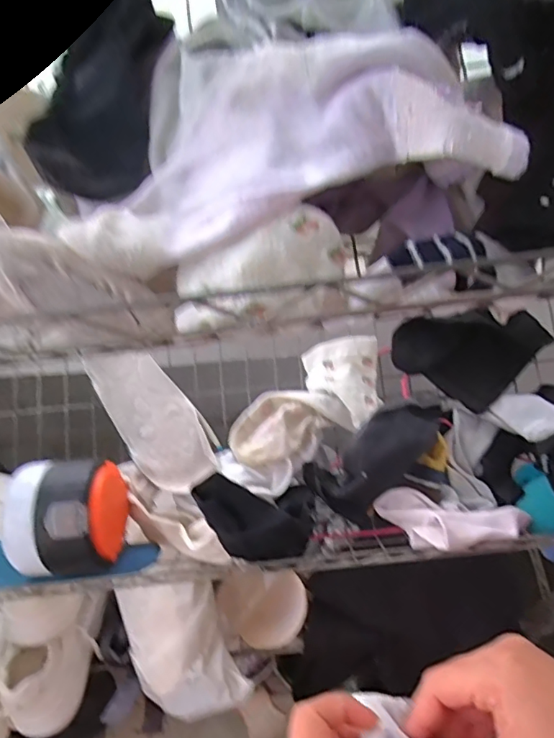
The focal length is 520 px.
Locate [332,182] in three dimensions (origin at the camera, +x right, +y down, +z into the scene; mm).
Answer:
(28, -95, 267)

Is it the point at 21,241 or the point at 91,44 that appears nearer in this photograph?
the point at 21,241

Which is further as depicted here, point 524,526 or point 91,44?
point 524,526

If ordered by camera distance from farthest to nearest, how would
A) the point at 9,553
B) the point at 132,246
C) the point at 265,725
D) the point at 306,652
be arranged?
the point at 265,725 > the point at 306,652 > the point at 9,553 > the point at 132,246

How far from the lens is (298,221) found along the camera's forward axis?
10.43 inches

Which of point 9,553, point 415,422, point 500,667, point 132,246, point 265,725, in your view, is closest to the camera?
point 132,246

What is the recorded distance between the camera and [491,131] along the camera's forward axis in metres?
0.26

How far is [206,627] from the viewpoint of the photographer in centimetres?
68.3

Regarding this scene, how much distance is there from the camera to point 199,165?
0.29 meters

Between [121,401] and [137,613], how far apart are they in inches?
11.95

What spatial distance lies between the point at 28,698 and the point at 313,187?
0.70 m

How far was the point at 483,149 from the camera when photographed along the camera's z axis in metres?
0.26

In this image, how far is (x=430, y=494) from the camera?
0.55m

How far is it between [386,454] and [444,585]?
33.1 centimetres

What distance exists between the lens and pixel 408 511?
53.9 cm

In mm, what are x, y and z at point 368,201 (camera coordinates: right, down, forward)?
(59, -107, 335)

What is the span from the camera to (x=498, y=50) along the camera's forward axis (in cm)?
30.7

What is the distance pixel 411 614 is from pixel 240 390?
0.40m

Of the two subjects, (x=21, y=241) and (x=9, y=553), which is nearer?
(x=21, y=241)

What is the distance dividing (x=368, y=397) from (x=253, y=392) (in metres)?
0.13

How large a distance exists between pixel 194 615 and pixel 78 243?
571 millimetres

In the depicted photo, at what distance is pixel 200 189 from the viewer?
288 millimetres

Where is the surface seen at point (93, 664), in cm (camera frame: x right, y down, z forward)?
(-25.8, 41.7, 73.9)
